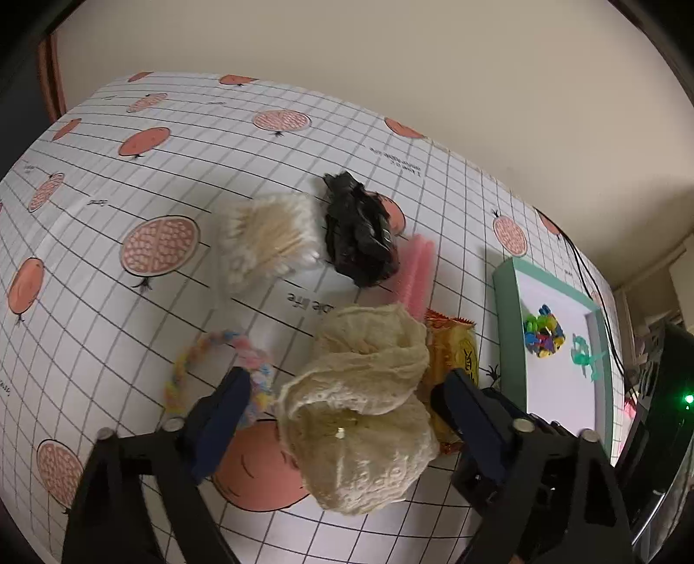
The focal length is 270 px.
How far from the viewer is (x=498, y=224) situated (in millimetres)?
291

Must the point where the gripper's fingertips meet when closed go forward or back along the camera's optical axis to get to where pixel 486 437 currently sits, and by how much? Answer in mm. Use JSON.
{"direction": "back", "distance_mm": 60}

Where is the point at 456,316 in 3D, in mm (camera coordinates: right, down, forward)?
(94, 16, 213)

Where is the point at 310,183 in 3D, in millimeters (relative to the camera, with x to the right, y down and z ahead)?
(-33, -108, 233)

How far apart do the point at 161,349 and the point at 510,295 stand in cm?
28.5

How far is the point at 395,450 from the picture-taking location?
100 mm

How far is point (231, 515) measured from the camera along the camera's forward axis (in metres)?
0.112

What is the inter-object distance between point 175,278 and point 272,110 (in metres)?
0.259

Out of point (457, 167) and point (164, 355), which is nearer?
point (164, 355)

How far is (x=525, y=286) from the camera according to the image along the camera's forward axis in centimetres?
25.1

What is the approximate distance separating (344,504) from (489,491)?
0.063 metres

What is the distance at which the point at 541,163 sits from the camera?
0.322 m

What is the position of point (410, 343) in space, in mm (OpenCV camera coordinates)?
(34, 24, 139)

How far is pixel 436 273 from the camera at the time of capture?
0.743ft

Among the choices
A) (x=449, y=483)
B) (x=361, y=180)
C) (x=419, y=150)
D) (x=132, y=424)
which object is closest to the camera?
(x=132, y=424)

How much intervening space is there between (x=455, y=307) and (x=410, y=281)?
0.062 metres

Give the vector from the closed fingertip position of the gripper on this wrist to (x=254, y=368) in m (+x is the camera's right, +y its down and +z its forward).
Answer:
(-0.053, 0.006, 0.016)

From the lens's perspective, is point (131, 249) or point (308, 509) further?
point (131, 249)

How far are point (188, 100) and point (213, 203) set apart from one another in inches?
9.80

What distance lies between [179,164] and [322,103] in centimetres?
22.2

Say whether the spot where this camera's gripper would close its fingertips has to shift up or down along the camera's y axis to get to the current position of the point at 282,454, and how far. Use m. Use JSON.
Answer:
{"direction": "down", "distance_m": 0.060}

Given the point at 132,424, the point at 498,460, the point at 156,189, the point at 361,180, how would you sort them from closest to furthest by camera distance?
1. the point at 498,460
2. the point at 132,424
3. the point at 156,189
4. the point at 361,180

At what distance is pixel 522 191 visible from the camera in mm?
383

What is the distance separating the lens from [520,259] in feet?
0.739

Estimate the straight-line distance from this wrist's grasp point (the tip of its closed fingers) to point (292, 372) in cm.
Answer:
4.8

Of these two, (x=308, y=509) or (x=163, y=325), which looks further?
(x=163, y=325)

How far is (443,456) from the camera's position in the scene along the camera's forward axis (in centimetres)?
16.1
